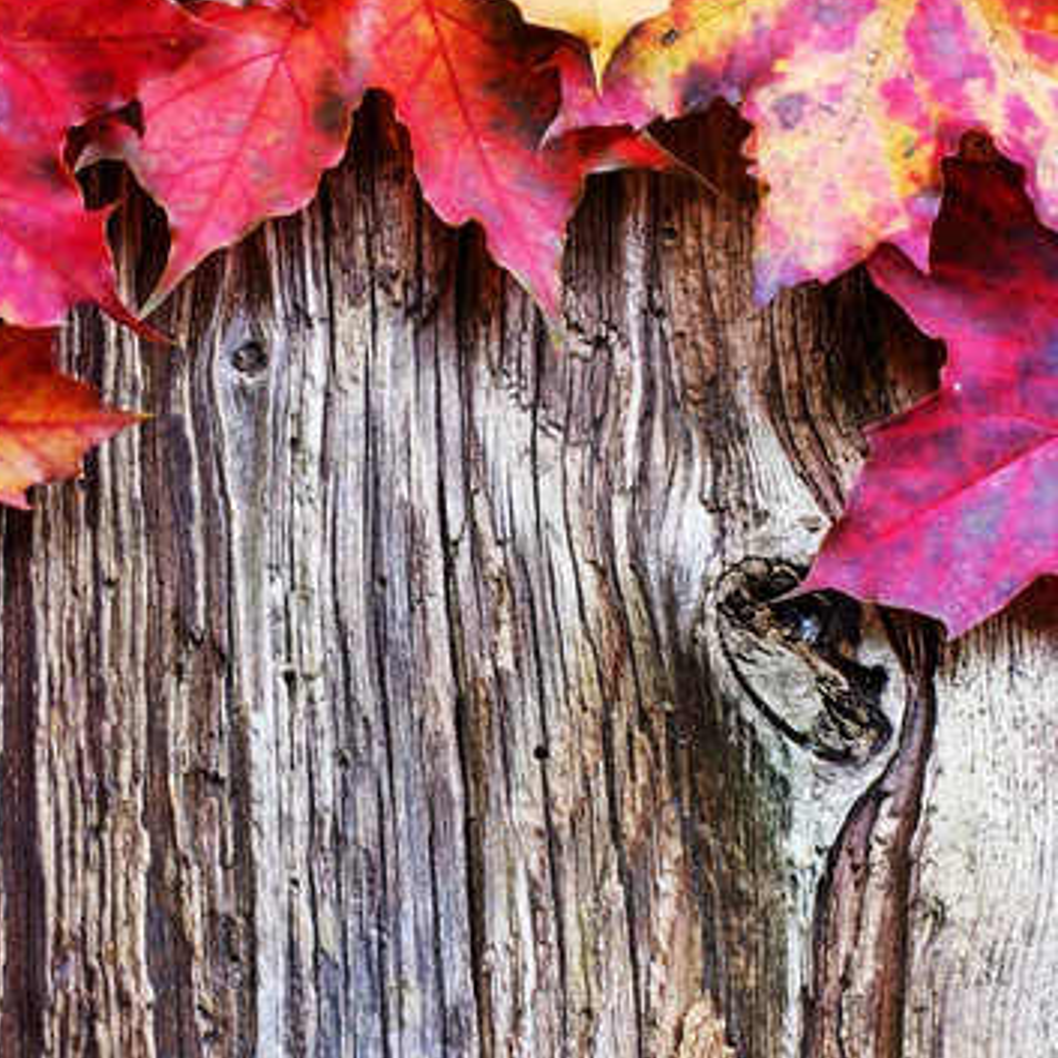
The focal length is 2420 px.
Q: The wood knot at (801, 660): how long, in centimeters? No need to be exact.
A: 4
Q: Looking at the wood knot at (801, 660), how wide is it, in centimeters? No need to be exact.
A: 2
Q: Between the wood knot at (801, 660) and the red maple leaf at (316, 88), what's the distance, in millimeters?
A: 128
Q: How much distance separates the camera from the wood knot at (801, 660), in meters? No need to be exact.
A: 0.41
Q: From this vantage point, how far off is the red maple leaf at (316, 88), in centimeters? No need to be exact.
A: 41
